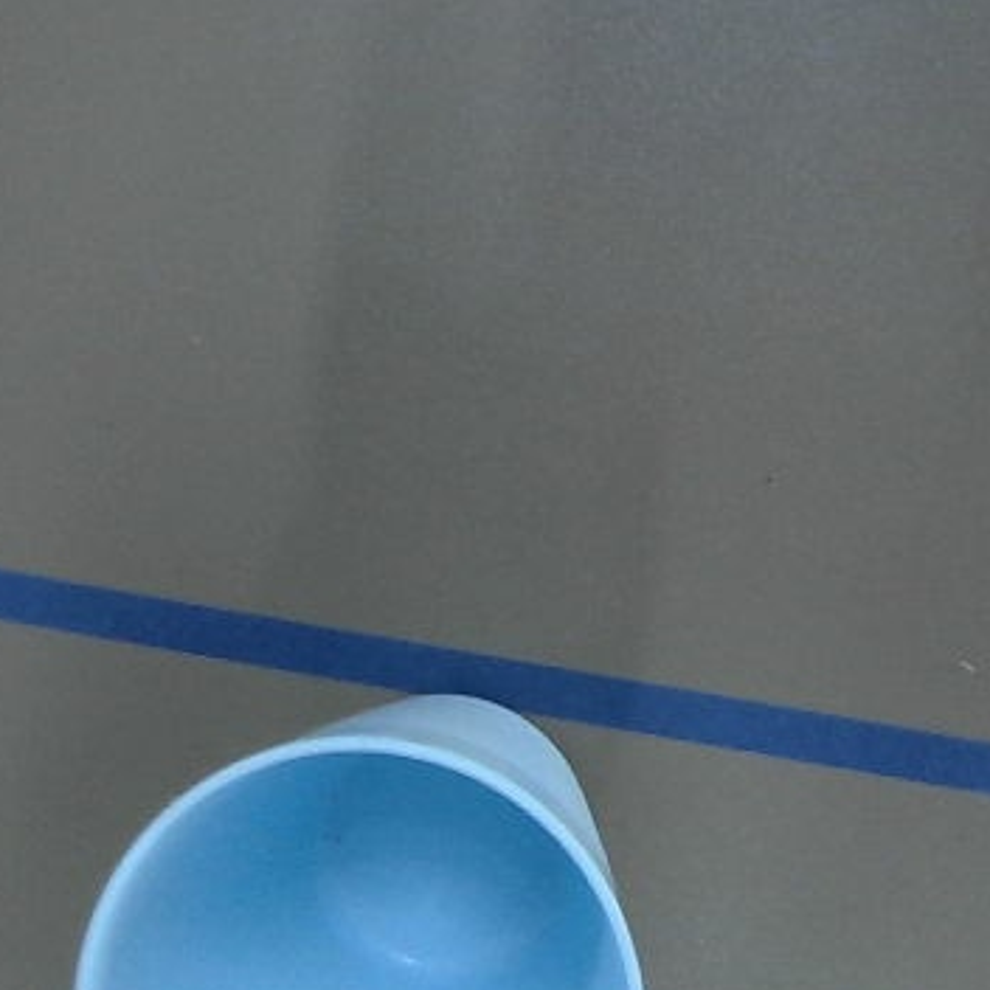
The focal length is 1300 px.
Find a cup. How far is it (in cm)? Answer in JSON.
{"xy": [375, 898], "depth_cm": 25.1}
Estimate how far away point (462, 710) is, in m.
0.23
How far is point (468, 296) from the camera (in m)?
0.26
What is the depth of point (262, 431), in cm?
25.8
